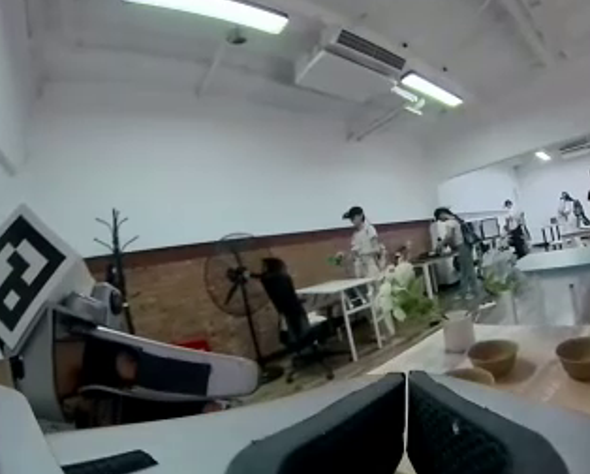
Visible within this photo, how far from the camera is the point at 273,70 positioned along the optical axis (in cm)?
308.5

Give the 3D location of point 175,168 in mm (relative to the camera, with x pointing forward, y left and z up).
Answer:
(3045, 1256, 689)

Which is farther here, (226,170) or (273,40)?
(226,170)

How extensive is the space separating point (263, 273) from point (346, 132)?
251.3 cm

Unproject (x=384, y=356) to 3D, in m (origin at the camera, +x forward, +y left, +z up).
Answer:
(2.489, -0.785, -1.147)

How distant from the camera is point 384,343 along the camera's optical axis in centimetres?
279.8

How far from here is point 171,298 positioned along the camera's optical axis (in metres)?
2.908

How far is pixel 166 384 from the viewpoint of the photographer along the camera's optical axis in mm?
167

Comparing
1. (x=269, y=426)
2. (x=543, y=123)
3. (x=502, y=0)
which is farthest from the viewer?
(x=543, y=123)

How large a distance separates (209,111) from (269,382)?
2899mm

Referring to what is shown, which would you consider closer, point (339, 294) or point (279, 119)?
point (339, 294)

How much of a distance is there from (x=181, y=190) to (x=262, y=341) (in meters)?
1.747

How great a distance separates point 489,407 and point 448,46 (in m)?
4.016

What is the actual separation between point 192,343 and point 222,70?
9.023 ft

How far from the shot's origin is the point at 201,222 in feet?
10.142

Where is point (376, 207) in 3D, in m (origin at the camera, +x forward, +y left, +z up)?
(4.038, -1.170, 0.434)

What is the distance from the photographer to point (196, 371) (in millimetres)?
177

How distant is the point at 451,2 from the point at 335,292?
3200 mm

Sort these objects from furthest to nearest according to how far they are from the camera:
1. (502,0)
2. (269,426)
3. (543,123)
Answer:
(543,123) > (502,0) > (269,426)

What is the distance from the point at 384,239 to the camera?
13.262 feet

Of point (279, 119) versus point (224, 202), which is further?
point (279, 119)

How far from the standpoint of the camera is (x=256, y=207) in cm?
333.8

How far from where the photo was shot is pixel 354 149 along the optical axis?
158.71 inches
